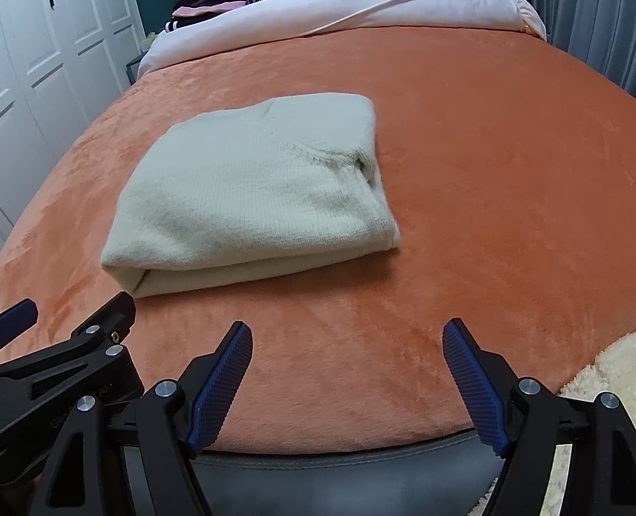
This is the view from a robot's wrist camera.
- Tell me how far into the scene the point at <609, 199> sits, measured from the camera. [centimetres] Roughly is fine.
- 25cm.
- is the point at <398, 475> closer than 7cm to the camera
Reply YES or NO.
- NO.
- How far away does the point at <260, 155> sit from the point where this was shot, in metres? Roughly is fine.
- 0.25m.
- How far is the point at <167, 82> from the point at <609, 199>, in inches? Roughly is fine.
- 41in.
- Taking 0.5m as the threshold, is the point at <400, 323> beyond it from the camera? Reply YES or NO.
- NO.
